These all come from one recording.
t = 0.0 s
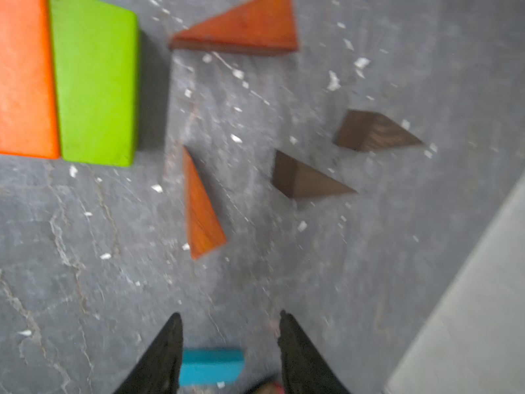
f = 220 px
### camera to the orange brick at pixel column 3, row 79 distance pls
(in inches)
2.7 in

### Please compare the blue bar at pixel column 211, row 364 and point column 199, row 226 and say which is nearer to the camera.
point column 199, row 226

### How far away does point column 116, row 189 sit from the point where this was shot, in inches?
5.0 in

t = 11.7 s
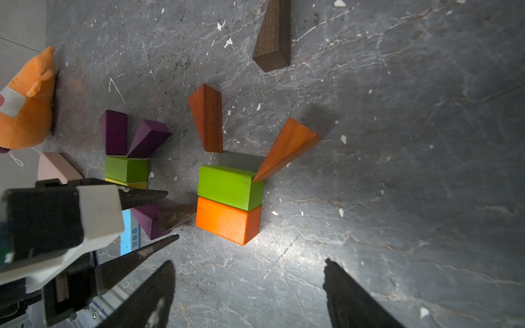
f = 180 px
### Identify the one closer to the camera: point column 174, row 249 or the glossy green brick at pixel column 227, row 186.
the glossy green brick at pixel column 227, row 186

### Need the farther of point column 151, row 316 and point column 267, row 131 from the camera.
point column 267, row 131

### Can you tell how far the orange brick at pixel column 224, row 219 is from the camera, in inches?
6.8 in

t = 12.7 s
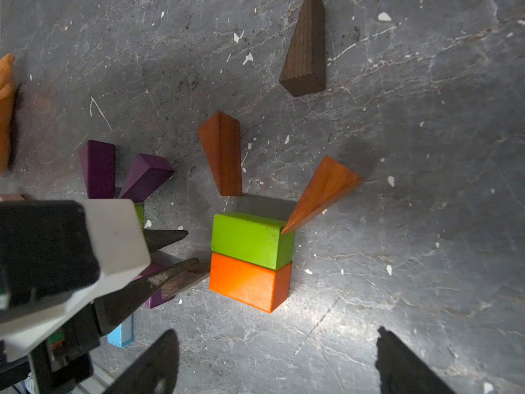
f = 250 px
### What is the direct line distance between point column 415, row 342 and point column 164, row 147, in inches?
11.1 in

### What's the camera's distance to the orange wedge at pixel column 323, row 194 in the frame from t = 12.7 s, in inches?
6.2 in

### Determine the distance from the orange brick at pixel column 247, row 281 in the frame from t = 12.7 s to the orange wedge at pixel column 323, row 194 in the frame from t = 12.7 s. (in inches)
3.3 in

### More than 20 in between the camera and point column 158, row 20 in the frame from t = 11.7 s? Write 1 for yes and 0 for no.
0

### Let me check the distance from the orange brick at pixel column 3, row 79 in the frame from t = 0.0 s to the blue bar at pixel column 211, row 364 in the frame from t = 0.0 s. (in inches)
9.6 in

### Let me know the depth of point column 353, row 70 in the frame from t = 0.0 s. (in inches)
6.5 in

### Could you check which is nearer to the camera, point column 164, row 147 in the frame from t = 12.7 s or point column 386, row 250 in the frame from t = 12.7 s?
point column 386, row 250 in the frame from t = 12.7 s

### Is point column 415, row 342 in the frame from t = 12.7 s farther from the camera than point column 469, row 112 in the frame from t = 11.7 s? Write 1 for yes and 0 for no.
1

